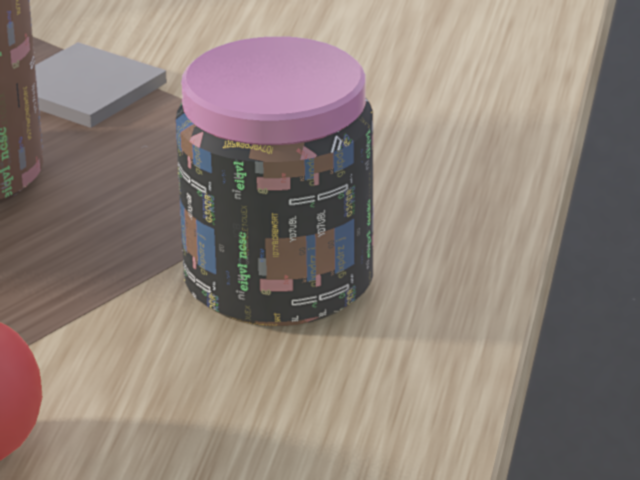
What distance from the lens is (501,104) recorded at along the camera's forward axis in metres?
1.193

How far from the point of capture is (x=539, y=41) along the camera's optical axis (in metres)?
1.258

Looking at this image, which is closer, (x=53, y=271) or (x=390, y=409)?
(x=390, y=409)

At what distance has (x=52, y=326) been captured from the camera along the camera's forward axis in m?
1.013

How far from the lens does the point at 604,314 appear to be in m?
2.258

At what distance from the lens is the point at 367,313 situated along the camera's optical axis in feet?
3.343

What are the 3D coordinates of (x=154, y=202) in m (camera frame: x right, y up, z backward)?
(-0.080, 0.018, -1.108)

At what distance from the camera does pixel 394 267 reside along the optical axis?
3.454ft

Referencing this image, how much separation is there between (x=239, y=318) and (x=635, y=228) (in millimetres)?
1444

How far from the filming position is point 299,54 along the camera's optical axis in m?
1.005

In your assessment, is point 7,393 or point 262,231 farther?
point 262,231

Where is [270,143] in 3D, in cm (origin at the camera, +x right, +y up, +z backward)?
(-2.1, 4.1, -96.1)

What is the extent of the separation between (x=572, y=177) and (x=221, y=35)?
0.750 feet

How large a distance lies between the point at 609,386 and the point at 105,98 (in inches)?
41.61

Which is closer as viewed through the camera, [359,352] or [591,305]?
[359,352]

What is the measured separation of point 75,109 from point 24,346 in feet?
0.941

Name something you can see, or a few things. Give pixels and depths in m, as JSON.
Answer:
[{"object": "tile", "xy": [93, 83], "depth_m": 1.203}]

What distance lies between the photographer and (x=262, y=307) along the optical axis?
39.34 inches
